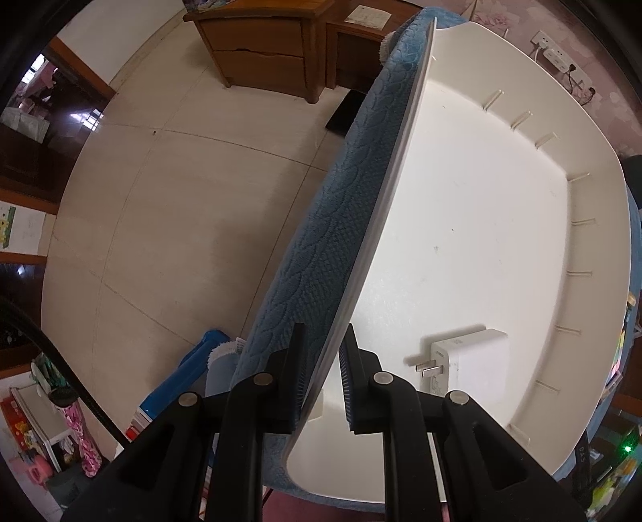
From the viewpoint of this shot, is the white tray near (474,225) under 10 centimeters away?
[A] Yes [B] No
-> B
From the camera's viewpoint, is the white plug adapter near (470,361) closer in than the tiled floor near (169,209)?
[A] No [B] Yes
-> B
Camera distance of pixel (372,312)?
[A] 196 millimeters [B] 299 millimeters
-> A
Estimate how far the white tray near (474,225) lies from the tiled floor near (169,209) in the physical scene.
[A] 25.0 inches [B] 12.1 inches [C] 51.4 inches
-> C
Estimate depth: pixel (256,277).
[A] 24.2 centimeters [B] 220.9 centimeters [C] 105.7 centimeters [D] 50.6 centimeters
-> C
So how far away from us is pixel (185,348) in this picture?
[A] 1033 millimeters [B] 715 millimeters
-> A
